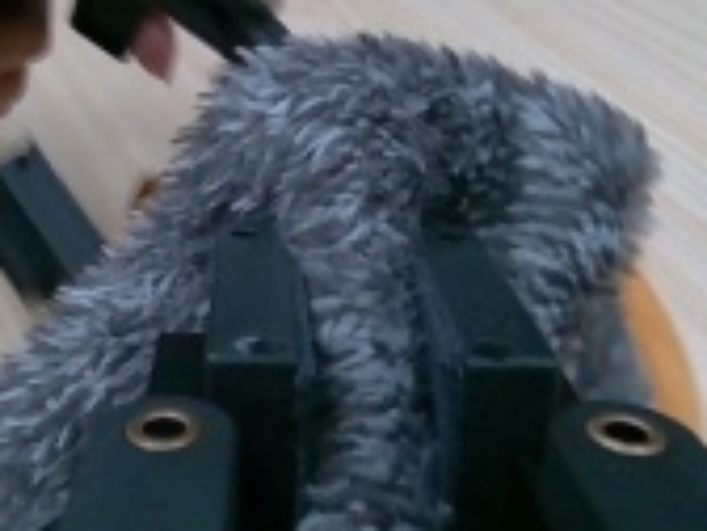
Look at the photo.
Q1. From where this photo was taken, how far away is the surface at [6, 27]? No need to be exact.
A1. 0.21m

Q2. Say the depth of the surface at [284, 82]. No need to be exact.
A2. 0.12m

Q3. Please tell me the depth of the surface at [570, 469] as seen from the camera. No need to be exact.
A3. 0.07m

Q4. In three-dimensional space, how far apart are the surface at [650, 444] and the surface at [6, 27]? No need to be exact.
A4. 0.19m

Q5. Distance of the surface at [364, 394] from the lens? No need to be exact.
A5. 0.08m

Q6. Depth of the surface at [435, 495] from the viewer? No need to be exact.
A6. 0.08m

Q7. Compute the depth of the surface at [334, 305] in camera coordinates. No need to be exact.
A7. 0.09m

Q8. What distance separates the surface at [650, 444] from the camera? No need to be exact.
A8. 0.07m

